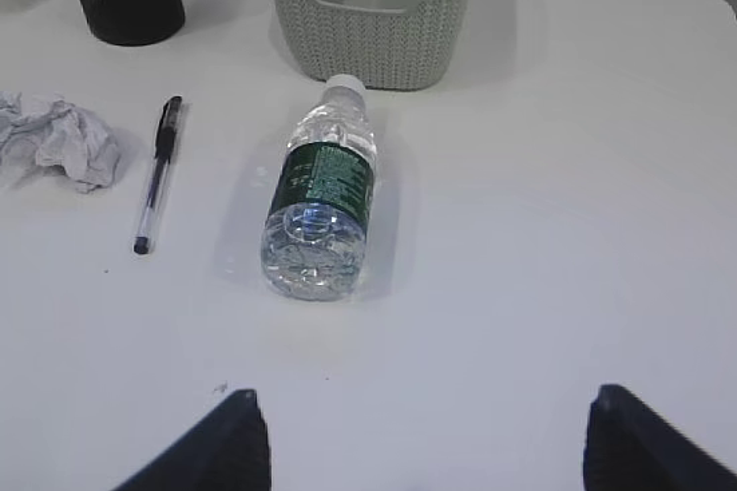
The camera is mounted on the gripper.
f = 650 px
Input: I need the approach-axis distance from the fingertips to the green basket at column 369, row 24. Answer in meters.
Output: Roughly 0.410 m.
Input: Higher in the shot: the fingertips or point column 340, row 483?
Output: The fingertips.
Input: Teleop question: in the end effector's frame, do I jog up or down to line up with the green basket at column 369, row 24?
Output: Up.
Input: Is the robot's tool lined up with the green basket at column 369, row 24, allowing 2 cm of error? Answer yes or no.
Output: No.
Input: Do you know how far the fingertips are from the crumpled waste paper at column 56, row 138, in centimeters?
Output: Roughly 40.6 cm.
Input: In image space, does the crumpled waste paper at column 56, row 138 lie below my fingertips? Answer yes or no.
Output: No.
